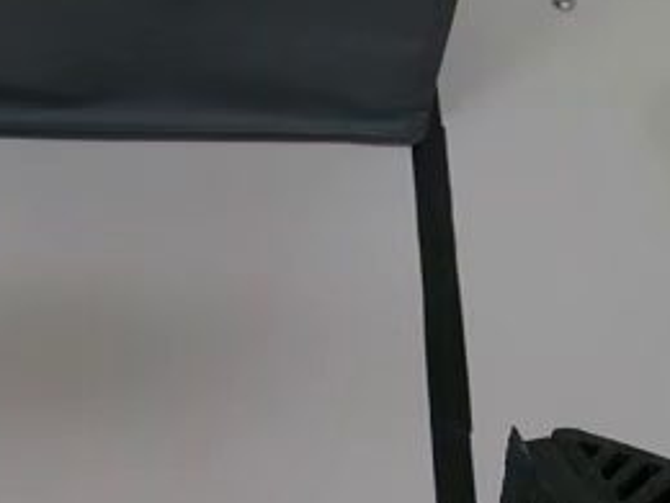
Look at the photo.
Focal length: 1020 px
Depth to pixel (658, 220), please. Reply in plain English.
About 21.8 in from the camera.
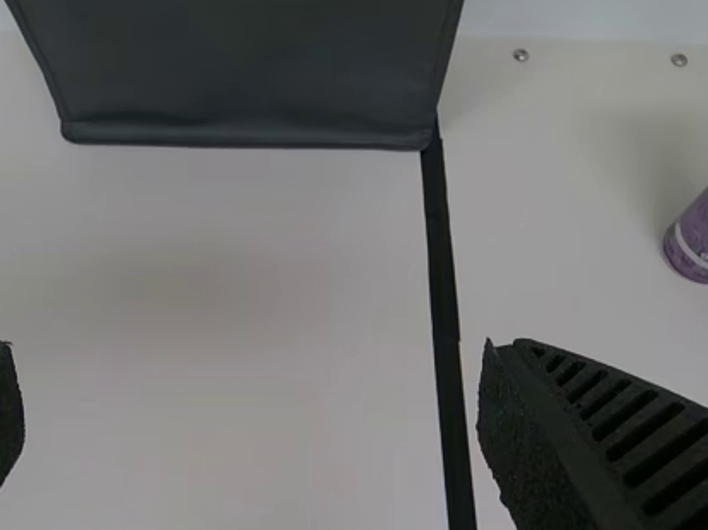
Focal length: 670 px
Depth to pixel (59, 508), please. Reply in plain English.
About 15.6 in from the camera.
